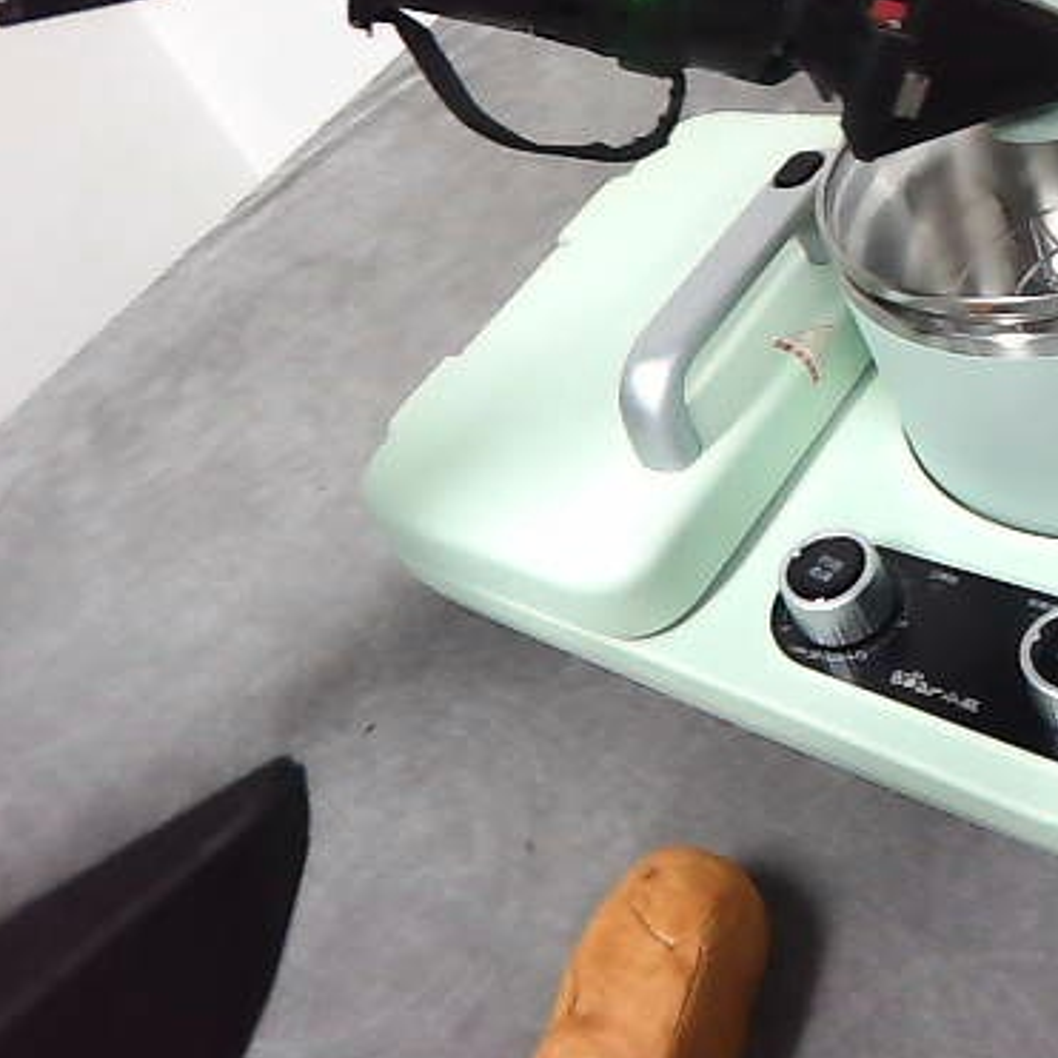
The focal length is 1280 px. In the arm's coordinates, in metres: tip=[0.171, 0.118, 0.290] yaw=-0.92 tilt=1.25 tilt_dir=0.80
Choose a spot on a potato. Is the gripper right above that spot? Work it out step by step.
Potato: pixel (651, 1008)
Spot straight below the gripper: below the image
Offset right in the image ≈ -0.112 m
Offset up in the image ≈ 0.103 m
Image right, in the arm's axes = (cos(yaw), sin(yaw)) = (cos(-0.92), sin(-0.92)) = (0.606, -0.796)
Image up, in the arm's axes = (-sin(yaw), cos(yaw)) = (0.796, 0.606)
Move = offset right * image right + offset up * image up = -0.112 * (0.606, -0.796) + 0.103 * (0.796, 0.606) = (0.014, 0.152) m
New position = tip + move = (0.171, 0.118) + (0.014, 0.152) = (0.185, 0.270) m
Length of the move = sqrt(0.014^2 + 0.152^2) = 0.153 m
Lined up (within 0.02 m)? 0.153 >= 0.02, so no
